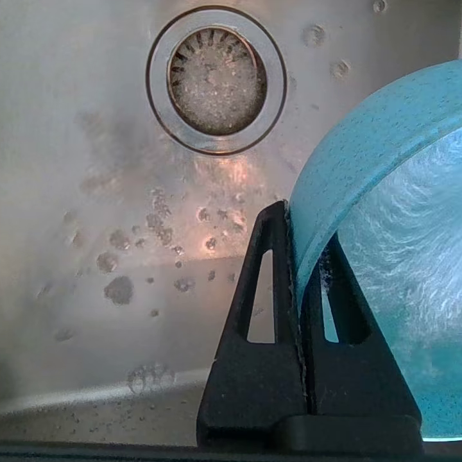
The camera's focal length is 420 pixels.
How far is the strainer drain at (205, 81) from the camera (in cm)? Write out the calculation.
True span ≈ 11.6 cm
Endpoints: (147, 81), (285, 81)
Span in pixels = 285 - 147 = 138 px
Depth = focal length · true span / span in pixels = 420 · 11.6 / 138 = 35.3 cm
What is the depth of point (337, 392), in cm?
7.4
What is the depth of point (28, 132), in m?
0.312
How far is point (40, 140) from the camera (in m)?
0.316
